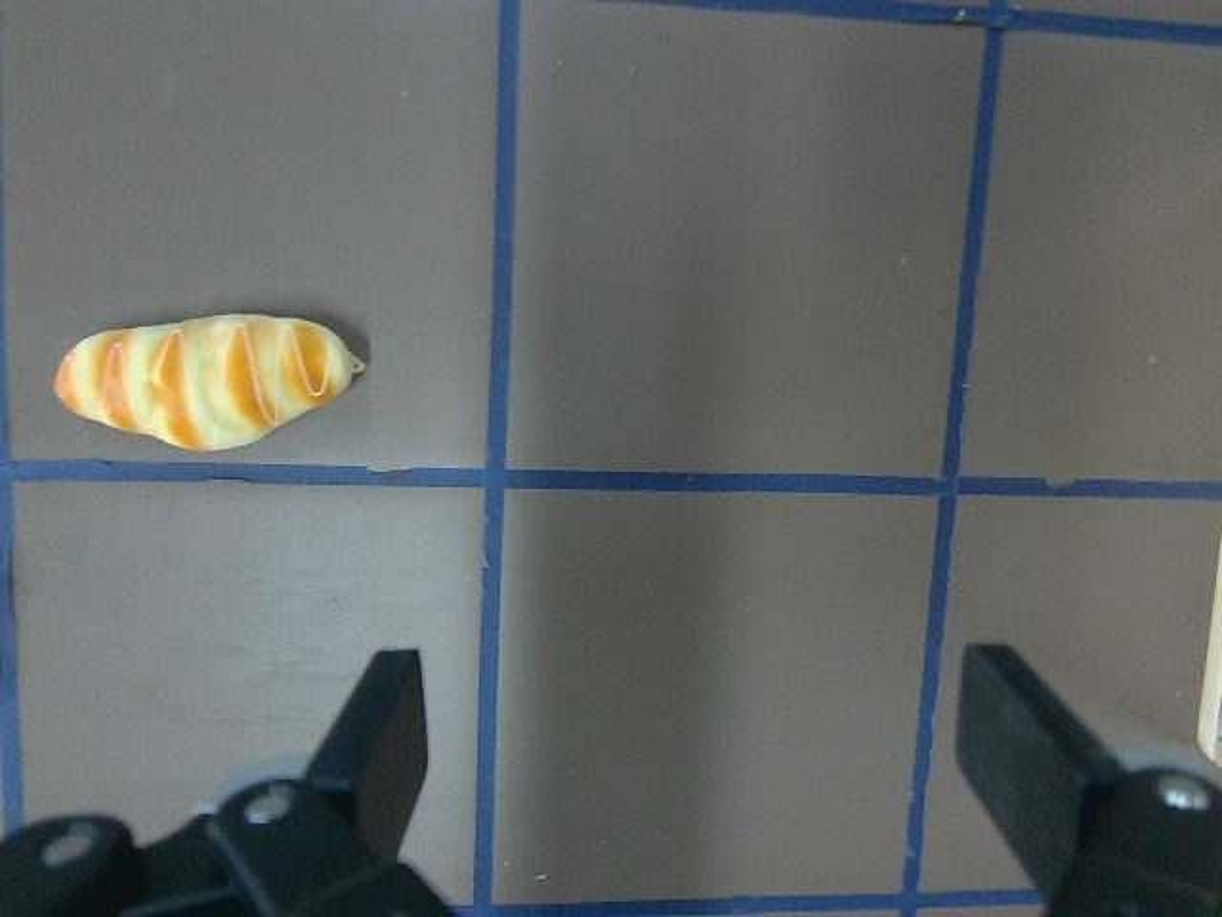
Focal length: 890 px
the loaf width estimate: 6 cm
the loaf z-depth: 40 cm
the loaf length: 14 cm
